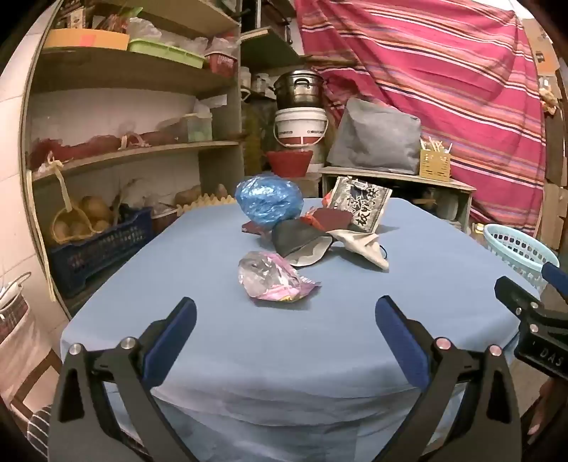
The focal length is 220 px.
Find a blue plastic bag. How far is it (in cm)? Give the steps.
Position in the image: (269, 199)
Endpoints: (243, 210), (298, 186)
Span in the image = √((298 - 243)² + (210 - 186)²) = 60 px
Physical span ≈ 9.7 cm
Depth = focal length × physical span / span in the image = 220 × 9.7 / 60 = 35.6 cm
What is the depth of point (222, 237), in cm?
42.6
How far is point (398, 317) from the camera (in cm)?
8.2
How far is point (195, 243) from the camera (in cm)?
40.9
